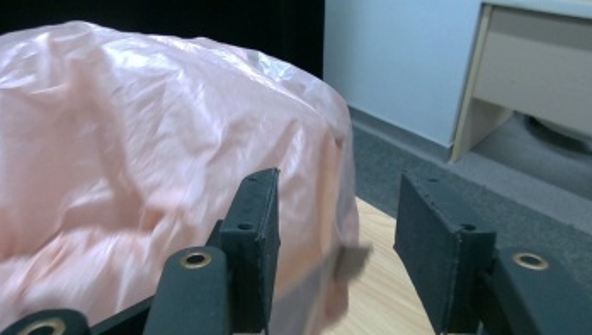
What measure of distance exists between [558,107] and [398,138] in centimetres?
68.7

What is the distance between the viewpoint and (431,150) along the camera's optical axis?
167.8cm

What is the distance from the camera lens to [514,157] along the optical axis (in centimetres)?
162.8

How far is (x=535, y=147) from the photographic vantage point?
5.516 feet

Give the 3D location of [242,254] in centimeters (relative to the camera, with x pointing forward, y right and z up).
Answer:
(7.2, -1.0, -1.7)

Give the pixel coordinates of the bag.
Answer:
[118,182]

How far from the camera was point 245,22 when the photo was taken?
1496mm

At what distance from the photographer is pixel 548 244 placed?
1.22 m

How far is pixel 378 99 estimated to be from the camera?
1.79 meters

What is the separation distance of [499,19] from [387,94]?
1.893ft

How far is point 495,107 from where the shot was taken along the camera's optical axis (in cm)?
170.1

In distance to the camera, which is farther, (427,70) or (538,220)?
(427,70)

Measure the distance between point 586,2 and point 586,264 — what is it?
799 millimetres

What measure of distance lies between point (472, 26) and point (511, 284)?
1479mm

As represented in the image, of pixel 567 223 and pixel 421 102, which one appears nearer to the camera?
pixel 567 223

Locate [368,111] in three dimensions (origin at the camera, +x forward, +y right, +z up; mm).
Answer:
(1879, 369, 285)

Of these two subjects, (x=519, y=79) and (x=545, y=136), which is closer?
(x=519, y=79)

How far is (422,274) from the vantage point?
88mm
